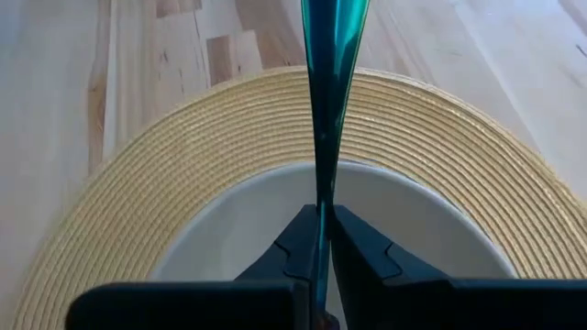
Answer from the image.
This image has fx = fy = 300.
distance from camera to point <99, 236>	7.8 in
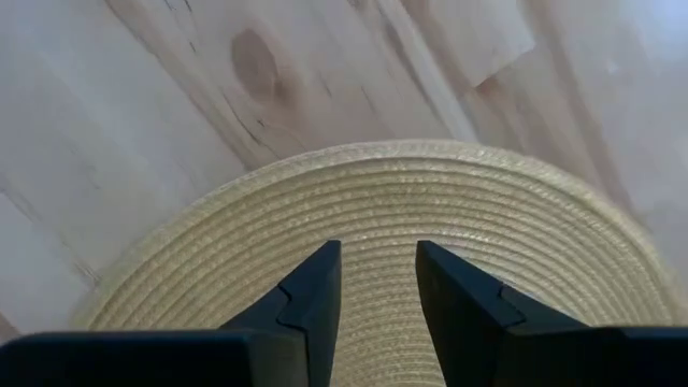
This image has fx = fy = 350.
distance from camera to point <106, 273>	6.0 in
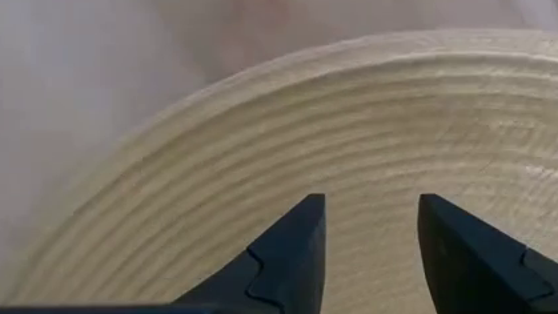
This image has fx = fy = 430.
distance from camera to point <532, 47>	4.6 in
